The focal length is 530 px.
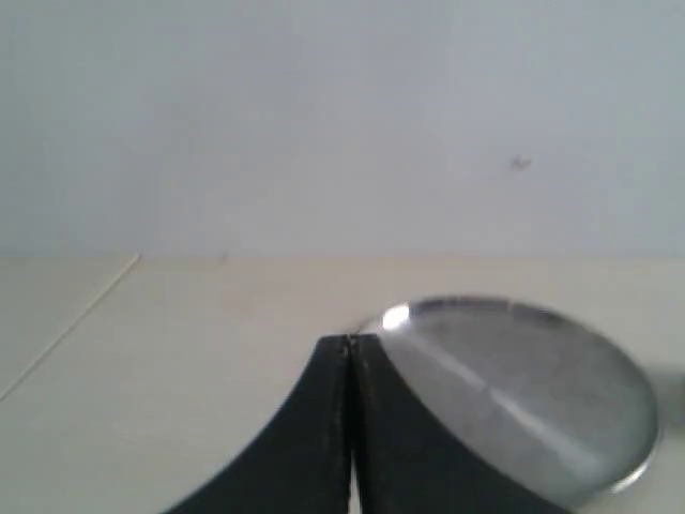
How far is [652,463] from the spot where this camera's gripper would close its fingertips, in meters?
0.38

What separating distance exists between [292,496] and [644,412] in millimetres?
451

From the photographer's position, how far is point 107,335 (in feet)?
1.86

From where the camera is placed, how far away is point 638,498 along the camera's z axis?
1.191ft

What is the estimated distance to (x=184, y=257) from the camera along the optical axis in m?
0.74

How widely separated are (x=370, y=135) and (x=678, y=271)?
1.362 feet

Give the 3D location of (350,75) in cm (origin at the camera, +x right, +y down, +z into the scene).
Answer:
(1.2, -18.6, 62.2)

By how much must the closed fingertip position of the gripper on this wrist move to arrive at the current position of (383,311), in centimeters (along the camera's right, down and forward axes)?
(4.7, 5.6, 47.4)

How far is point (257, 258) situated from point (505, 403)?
397mm

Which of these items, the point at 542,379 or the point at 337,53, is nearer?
the point at 542,379

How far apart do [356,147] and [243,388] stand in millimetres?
324

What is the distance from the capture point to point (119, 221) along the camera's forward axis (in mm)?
723

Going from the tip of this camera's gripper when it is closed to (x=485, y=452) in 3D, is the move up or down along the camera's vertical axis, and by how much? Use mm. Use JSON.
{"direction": "down", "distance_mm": 134}

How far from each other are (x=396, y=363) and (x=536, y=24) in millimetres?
398

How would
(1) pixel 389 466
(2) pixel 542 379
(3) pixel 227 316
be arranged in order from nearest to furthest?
1. (1) pixel 389 466
2. (2) pixel 542 379
3. (3) pixel 227 316

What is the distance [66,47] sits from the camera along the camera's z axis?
24.83 inches

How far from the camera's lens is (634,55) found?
59.0 centimetres

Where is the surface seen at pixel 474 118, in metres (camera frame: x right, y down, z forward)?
(0.161, -0.138, 0.635)

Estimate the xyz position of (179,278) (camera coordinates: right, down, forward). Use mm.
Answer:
(-209, 59, 685)

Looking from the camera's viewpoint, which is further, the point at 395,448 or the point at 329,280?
the point at 329,280

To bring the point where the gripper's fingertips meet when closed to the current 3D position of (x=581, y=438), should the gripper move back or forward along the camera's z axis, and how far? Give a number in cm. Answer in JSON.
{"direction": "forward", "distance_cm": 29.0}

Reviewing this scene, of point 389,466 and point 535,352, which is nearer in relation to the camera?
point 389,466

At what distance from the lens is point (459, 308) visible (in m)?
0.56

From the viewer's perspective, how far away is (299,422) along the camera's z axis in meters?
0.08

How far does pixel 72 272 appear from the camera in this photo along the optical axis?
0.71 m

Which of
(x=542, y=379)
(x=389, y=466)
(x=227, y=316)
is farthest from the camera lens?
(x=227, y=316)

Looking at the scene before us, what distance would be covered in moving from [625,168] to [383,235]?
306mm
